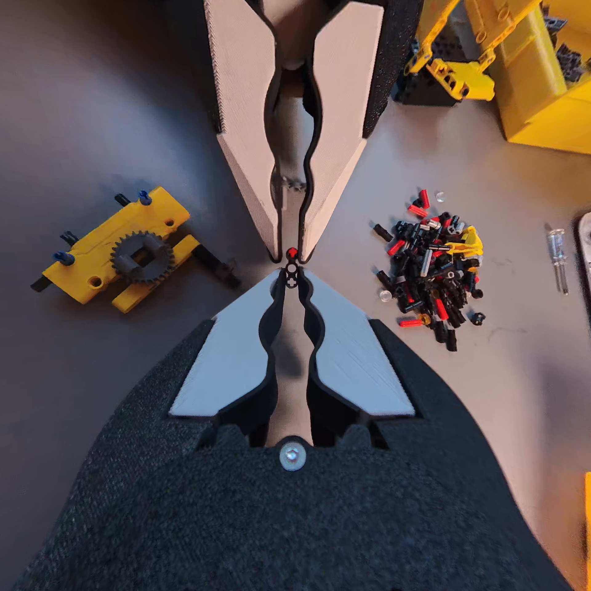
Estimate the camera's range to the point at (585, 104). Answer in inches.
7.8 in
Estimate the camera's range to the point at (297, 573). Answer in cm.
3.8 cm
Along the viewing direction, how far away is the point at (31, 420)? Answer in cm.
12.0 cm
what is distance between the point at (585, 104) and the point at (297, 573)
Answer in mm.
342 mm
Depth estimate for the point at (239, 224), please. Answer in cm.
16.5 cm
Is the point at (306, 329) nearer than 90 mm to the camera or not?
No
